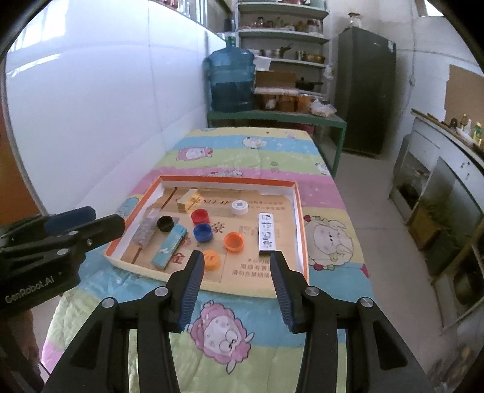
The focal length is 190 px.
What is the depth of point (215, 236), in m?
0.30
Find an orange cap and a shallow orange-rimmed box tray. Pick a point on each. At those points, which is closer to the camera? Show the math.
Orange cap: pixel (234, 240), depth ≈ 28.2 cm
Shallow orange-rimmed box tray: pixel (242, 273), depth ≈ 24.8 cm
Compare the depths: 24.8 < 28.2
Closer: shallow orange-rimmed box tray
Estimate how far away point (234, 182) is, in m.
0.38
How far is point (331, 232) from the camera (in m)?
0.30
